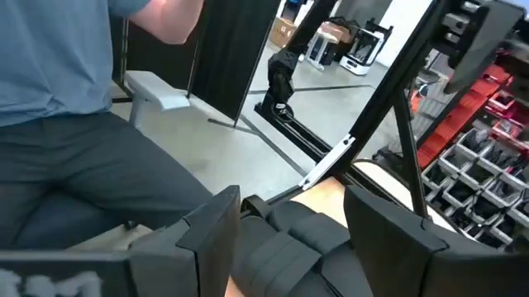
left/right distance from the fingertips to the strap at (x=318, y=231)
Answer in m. right 0.065 m
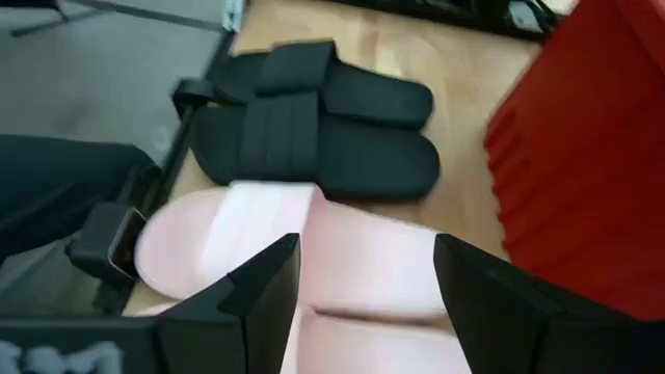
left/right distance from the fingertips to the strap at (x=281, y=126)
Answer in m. left 0.056 m
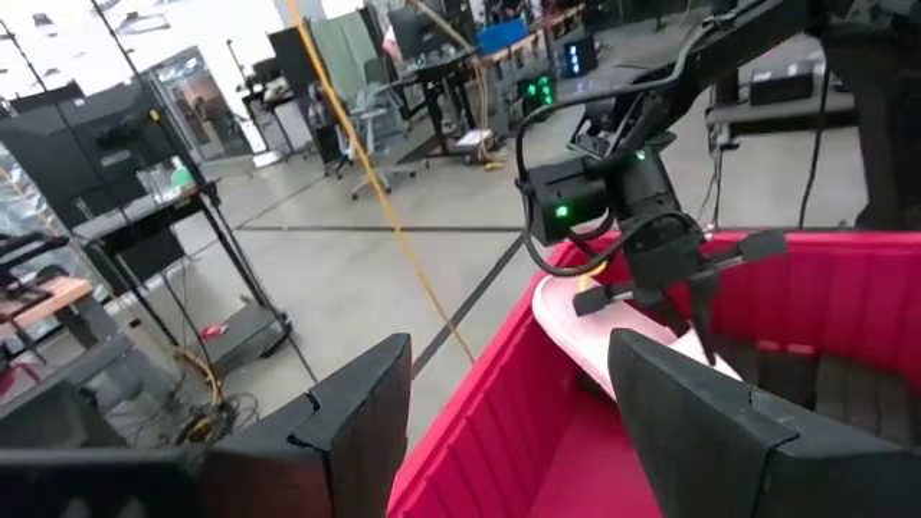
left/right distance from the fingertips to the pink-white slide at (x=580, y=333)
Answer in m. right 0.100 m
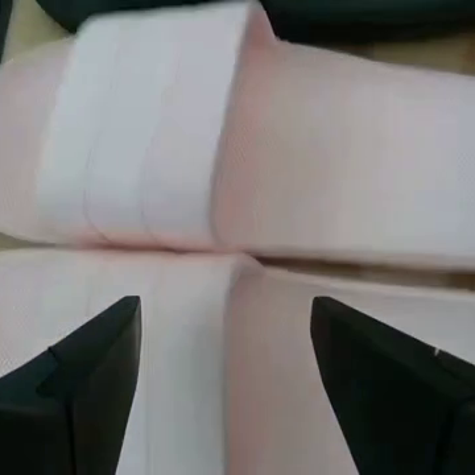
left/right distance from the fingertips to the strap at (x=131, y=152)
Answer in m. left 0.029 m
